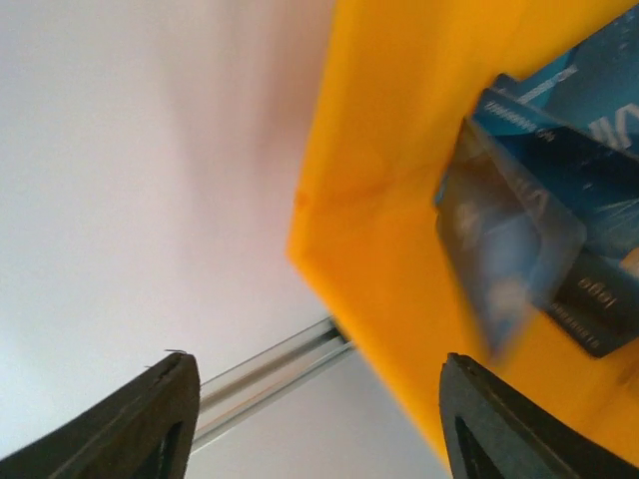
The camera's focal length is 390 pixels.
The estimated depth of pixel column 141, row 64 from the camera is 0.121 meters.
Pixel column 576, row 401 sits 0.134 meters from the camera.
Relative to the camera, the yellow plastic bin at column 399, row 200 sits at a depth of 0.171 meters.
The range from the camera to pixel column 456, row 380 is 0.084 meters.
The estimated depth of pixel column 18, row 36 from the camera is 0.098 meters.
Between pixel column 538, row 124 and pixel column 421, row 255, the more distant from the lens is pixel column 421, row 255.
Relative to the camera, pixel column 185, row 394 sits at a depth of 0.087 meters.
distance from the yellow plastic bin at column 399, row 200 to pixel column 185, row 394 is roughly 0.118 meters
